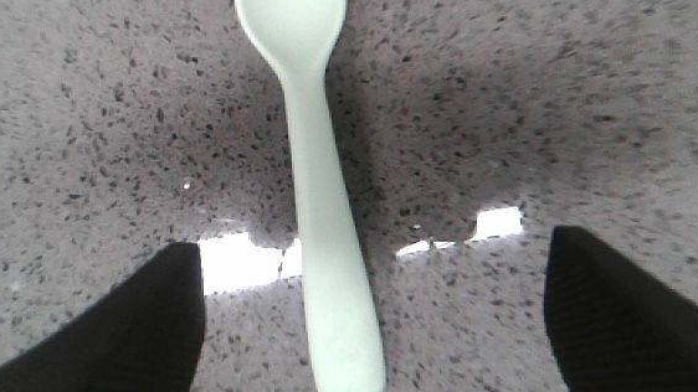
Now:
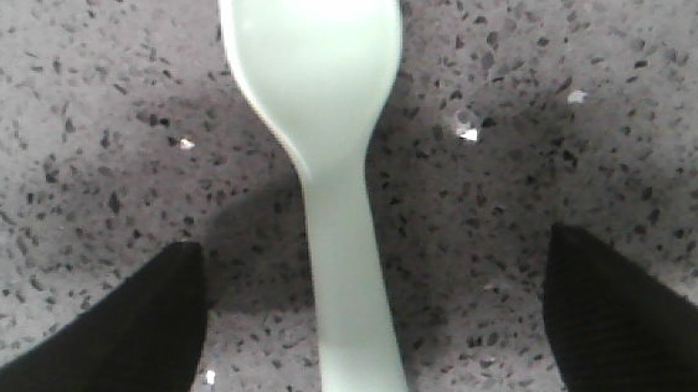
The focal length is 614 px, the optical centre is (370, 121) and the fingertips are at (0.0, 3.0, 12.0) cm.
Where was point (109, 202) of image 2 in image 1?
[157, 115]
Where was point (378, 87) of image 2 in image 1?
[331, 27]
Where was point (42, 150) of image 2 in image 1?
[114, 79]
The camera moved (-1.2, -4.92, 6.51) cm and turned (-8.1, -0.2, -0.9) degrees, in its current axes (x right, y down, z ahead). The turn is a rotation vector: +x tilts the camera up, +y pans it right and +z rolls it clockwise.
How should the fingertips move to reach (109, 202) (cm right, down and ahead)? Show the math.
In image 1: (157, 115)
Lens distortion: small
Without the rotation = (157, 115) rotated by (8.1, 0.2, 0.9) degrees = (158, 24)
Disparity in y = 24 - 202 = -178 px
Pixels from centre = 24 - 121 = -97 px
Depth = (focal length * move down - pixels from centre * move ahead) / disparity = (614 * (-4.92) - (-97) * 6.51) / (-178) = (-3020.88 - (-631.47)) / (-178) = -2389.41 / (-178) = 13.4 cm
Right of the camera = (x - centre x) * depth / focal length = (109 - 370) * 13.4 / 614 = -5.7 cm
Down from the camera = (y - centre y) * depth / focal length = (202 - 121) * 13.4 / 614 = 1.8 cm
From the fingertips = (right, down, depth) - fingertips = (-5.7, 1.8, 13.4) - (0.0, 3.0, 12.0) = (-5.7, -1.2, 1.4) cm
Between the fingers? no
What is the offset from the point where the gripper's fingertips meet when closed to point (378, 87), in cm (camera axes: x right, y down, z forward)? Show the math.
In image 1: (331, 27)
Lens distortion: small
Without the rotation = (331, 27) rotated by (8.1, 0.2, 0.9) degrees = (334, -65)
Disparity in y = -65 - 87 = -152 px
Pixels from centre = -65 - 121 = -186 px
Depth = (focal length * move down - pixels from centre * move ahead) / disparity = (614 * (-4.92) - (-186) * 6.51) / (-152) = (-3020.88 - (-1210.86)) / (-152) = -1810.02 / (-152) = 11.9 cm
Right of the camera = (x - centre x) * depth / focal length = (378 - 370) * 11.9 / 614 = 0.2 cm
Down from the camera = (y - centre y) * depth / focal length = (87 - 121) * 11.9 / 614 = -0.7 cm
From the fingertips = (right, down, depth) - fingertips = (0.2, -0.7, 11.9) - (0.0, 3.0, 12.0) = (0.2, -3.7, -0.1) cm
Between the fingers? no
